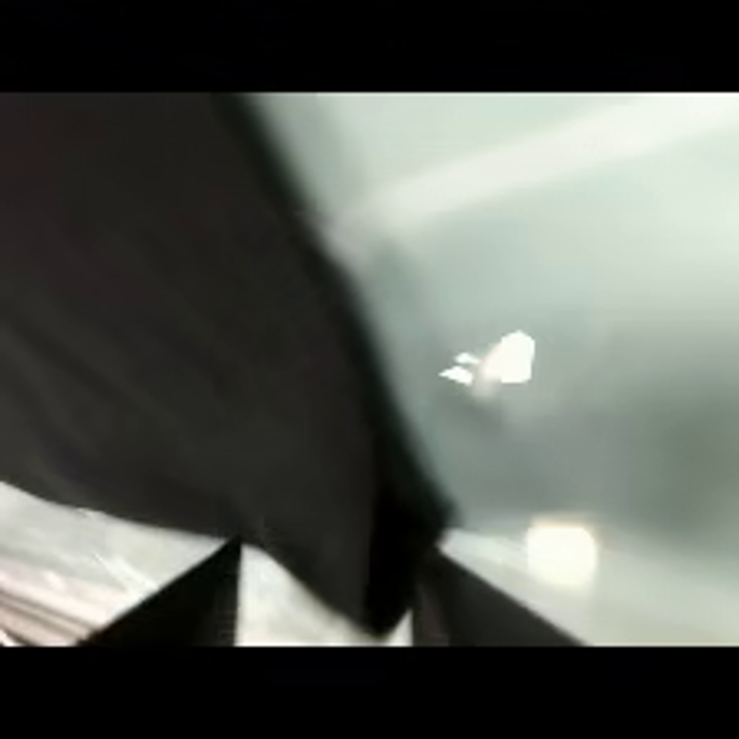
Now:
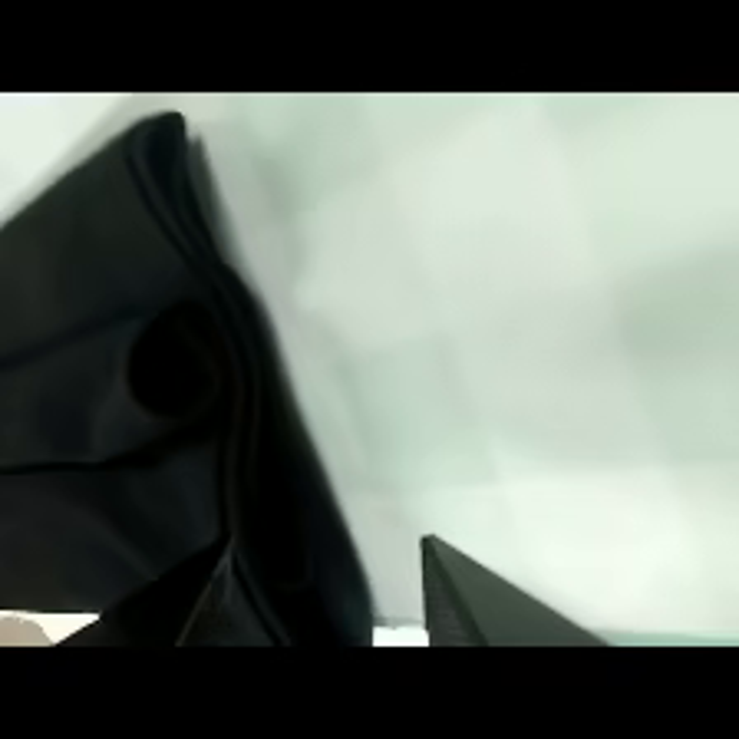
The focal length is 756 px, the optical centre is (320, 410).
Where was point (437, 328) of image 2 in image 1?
out of view
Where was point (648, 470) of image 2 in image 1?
out of view
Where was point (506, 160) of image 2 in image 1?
out of view
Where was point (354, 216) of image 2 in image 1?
out of view
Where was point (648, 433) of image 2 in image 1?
out of view
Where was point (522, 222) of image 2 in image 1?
out of view
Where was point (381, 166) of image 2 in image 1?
out of view
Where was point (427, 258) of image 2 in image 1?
out of view
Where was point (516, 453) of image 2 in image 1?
out of view
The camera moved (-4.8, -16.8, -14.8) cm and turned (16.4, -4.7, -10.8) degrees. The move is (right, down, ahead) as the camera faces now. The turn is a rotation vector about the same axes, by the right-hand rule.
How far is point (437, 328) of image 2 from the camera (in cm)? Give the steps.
Match in image 1: out of view, so can't triangulate
Estimated depth ≈ 20.3 cm
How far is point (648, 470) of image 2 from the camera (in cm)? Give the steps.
Match in image 1: out of view, so can't triangulate
Estimated depth ≈ 17.9 cm
